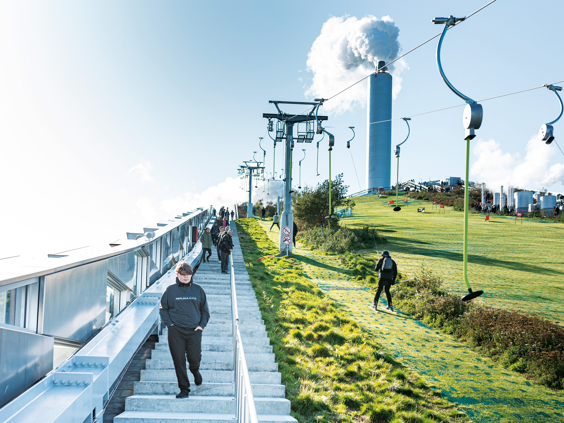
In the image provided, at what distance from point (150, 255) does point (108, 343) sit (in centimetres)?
313

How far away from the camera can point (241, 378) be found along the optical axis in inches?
169

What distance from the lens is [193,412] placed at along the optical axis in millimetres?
4949

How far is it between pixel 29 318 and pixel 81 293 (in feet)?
3.44

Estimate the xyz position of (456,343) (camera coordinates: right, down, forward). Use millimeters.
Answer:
(4346, 3294, 9645)

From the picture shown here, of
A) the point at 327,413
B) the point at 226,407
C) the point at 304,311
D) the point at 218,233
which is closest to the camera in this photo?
the point at 226,407

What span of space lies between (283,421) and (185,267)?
8.20 feet

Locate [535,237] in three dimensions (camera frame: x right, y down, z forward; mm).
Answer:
(16797, 1733, 25814)

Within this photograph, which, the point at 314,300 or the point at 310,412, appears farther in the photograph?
the point at 314,300

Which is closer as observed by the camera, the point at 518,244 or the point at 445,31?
the point at 445,31

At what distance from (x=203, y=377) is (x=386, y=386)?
11.0 feet

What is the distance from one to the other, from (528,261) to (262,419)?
59.4ft

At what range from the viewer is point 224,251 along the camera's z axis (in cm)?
1343

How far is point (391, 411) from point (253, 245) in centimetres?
1875

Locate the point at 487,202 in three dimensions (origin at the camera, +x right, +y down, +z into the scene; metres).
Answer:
(26.48, -1.08, 50.06)

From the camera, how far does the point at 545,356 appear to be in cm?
783

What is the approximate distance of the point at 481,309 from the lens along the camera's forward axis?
10.3 m

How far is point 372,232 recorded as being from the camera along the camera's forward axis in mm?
24312

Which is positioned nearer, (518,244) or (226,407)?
(226,407)

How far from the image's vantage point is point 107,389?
13.8 ft

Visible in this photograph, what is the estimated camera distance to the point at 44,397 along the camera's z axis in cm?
340

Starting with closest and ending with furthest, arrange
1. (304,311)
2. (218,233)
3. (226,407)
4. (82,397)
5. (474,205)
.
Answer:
(82,397)
(226,407)
(304,311)
(218,233)
(474,205)

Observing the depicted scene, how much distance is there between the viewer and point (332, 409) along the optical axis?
19.8ft
